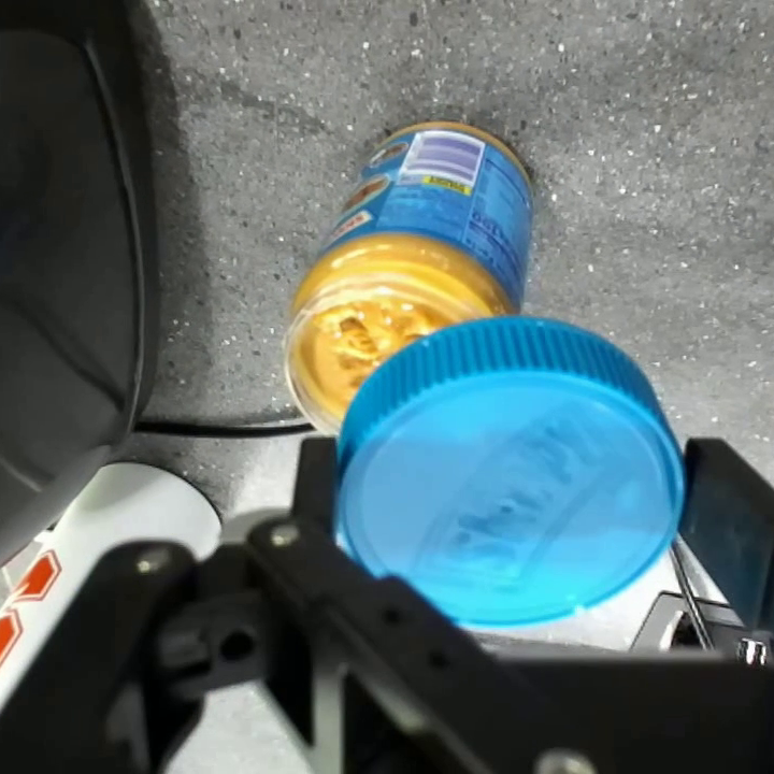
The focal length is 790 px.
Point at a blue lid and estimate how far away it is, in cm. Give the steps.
Position in the image: (512, 485)
Endpoints: (510, 316), (510, 627)
Size in pixels = 627 - 316 = 311 px
Actual size: about 6.8 cm
Depth = focal length * actual size / size in pixels = 790 * 6.8 / 311 = 17.3 cm
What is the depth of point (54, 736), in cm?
8.1
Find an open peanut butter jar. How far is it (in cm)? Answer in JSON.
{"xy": [442, 216], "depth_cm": 24.3}
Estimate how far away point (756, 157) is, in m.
0.29
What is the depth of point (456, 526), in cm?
16.2
